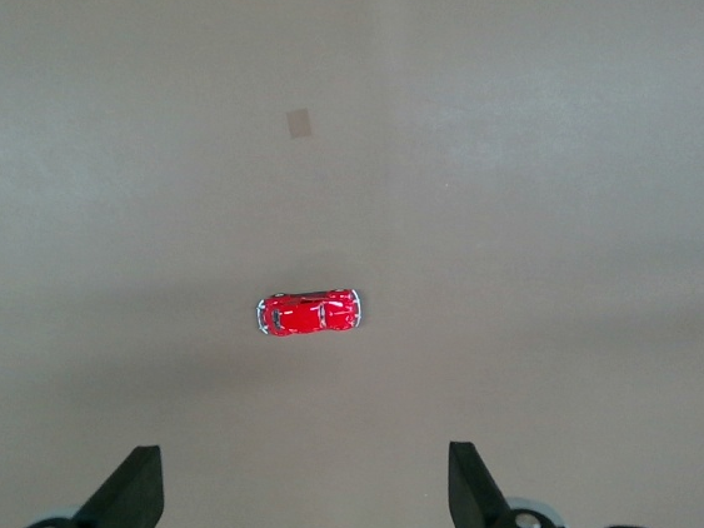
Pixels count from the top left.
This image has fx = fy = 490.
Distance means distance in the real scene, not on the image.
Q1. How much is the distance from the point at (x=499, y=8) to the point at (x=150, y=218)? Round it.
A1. Approximately 18 inches

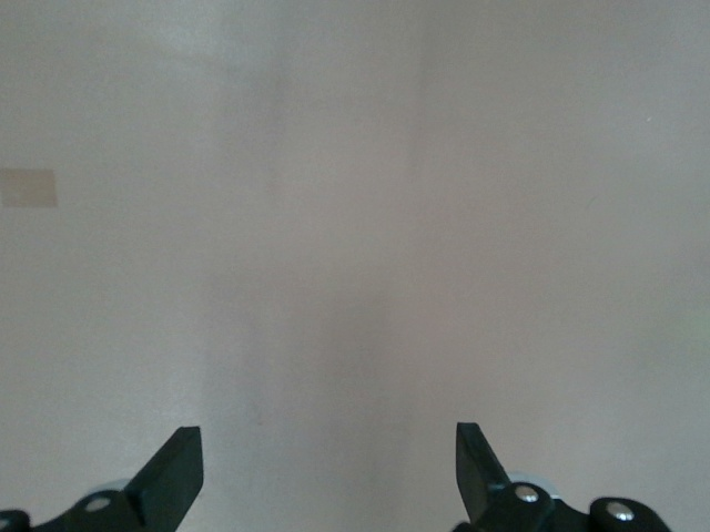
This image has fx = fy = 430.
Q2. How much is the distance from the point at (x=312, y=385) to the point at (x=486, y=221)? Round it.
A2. Approximately 7 inches

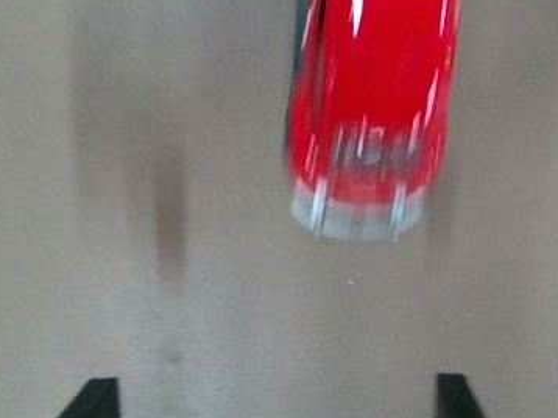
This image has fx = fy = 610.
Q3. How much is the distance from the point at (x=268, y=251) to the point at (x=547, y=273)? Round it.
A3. Approximately 4 inches

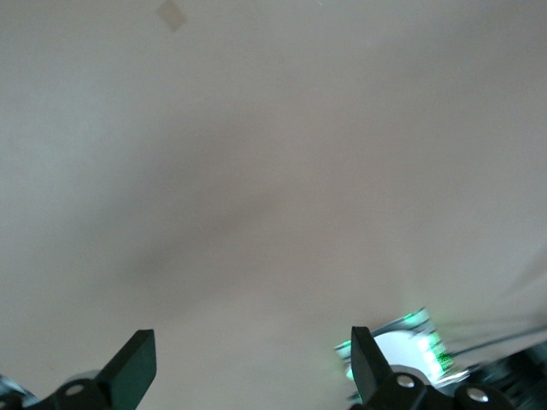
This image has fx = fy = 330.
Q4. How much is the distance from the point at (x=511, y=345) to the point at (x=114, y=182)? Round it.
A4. Approximately 34 inches

